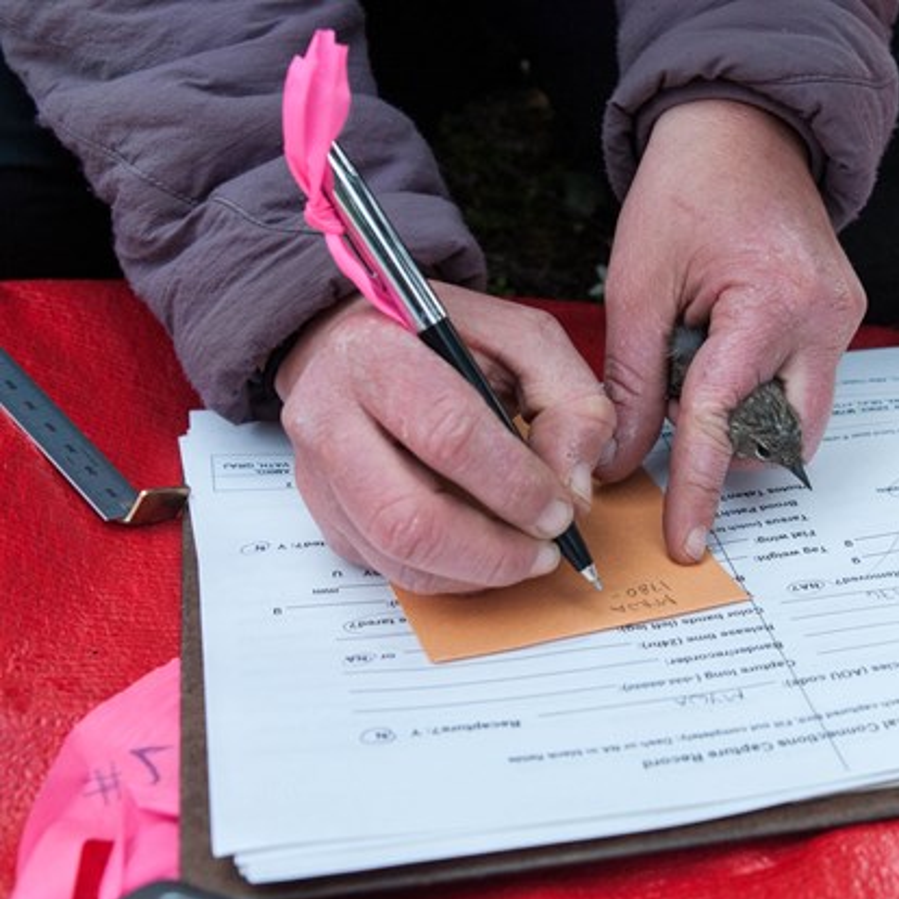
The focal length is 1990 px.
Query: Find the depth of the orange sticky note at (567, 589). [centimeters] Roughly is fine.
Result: About 49 cm
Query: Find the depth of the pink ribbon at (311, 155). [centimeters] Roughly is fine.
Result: About 45 cm
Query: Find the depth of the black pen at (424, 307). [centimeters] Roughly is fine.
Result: About 47 cm
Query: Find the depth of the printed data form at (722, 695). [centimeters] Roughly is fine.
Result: About 47 cm
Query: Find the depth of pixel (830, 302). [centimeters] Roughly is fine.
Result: About 52 cm
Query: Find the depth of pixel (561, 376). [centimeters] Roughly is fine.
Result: About 50 cm
